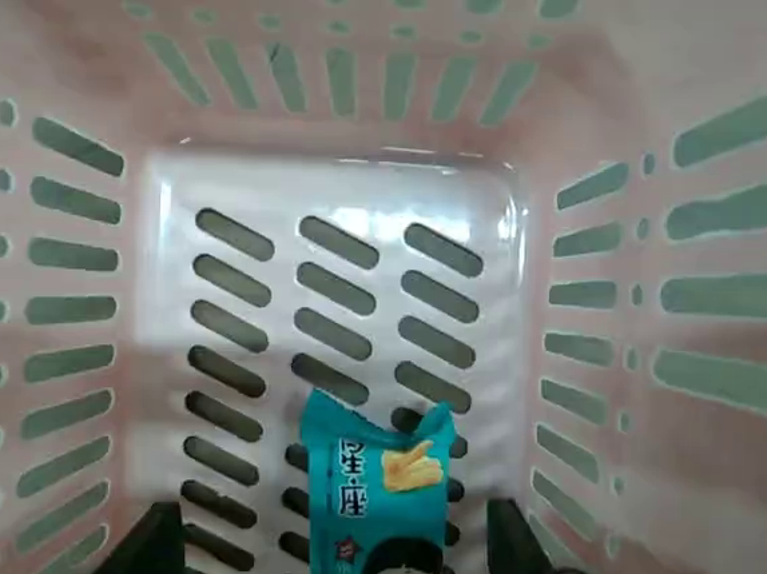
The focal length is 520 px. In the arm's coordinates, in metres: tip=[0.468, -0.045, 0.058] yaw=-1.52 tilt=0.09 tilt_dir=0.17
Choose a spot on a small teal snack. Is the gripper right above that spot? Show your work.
Small teal snack: pixel (378, 522)
Going straight down, the gripper lands at: (342, 486)
Offset right in the image ≈ 0.012 m
Offset up in the image ≈ -0.012 m
Image right, in the arm's axes = (cos(yaw), sin(yaw)) = (cos(-1.52), sin(-1.52)) = (0.051, -0.999)
Image up, in the arm's axes = (-sin(yaw), cos(yaw)) = (0.999, 0.051)
Move = offset right × image right + offset up × image up = 0.012 × (0.051, -0.999) + (-0.012) × (0.999, 0.051) = (-0.011, -0.013) m
Goal = tip + move = (0.468, -0.045) + (-0.011, -0.013) = (0.457, -0.058) m
Distance to move = √((-0.011)² + (-0.013)²) = 0.017 m
Lined up (within 0.02 m)? 0.017 < 0.02, so yes
